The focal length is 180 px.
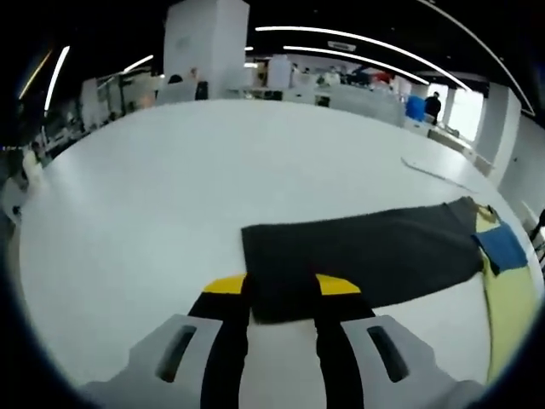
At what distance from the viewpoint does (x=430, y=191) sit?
264mm

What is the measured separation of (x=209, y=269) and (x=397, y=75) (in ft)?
21.777

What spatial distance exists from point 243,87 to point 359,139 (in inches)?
94.99

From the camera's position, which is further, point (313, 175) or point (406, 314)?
point (313, 175)

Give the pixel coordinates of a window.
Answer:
(467, 111)

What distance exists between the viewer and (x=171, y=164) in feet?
1.045

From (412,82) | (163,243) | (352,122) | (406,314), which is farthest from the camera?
(412,82)

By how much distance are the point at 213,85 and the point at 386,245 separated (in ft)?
8.727

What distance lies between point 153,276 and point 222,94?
2.628 meters

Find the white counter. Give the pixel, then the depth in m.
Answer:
(170,187), 0.255 m

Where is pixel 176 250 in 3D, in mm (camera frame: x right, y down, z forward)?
(-110, 52, 164)

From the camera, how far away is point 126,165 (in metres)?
0.325

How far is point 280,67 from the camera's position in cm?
175.9

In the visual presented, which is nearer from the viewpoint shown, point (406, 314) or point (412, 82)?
point (406, 314)

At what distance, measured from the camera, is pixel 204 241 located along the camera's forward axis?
179mm

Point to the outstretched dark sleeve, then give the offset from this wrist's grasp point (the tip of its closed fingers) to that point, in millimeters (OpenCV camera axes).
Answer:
(366,251), offset (89, 0, 38)

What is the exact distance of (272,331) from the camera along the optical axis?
0.110 m

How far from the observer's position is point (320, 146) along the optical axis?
37.5 cm

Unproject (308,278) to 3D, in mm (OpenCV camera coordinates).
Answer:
(24, 65, 143)

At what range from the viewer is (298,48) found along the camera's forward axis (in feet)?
13.625
